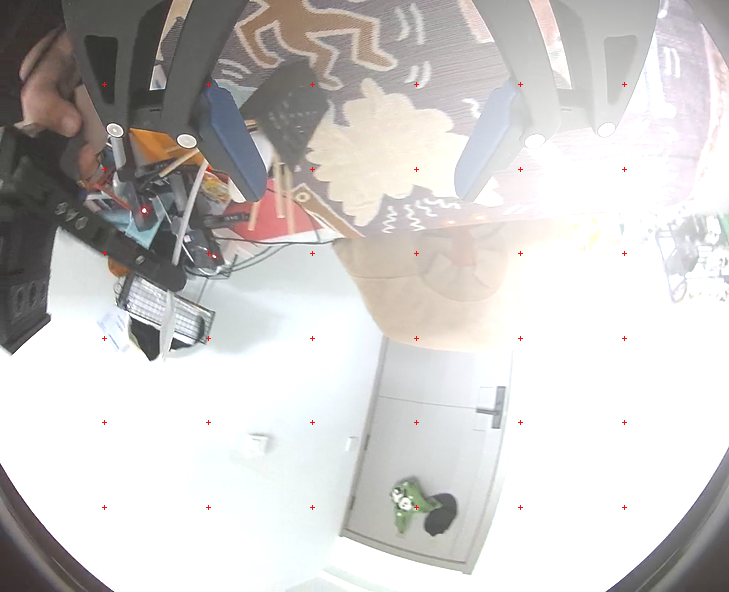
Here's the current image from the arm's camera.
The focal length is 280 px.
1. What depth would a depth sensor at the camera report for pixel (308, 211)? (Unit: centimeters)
51.7 cm
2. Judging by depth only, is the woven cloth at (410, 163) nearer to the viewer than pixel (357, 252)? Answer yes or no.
yes
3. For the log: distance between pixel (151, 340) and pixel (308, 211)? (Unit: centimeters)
48.1 cm
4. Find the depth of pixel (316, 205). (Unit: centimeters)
49.2 cm
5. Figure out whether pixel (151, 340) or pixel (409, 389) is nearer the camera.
pixel (151, 340)
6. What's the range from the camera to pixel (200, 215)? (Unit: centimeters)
48.8 cm
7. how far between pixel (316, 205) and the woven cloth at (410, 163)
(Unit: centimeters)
20.0 cm
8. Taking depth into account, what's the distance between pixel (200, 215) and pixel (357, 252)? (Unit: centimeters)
35.0 cm
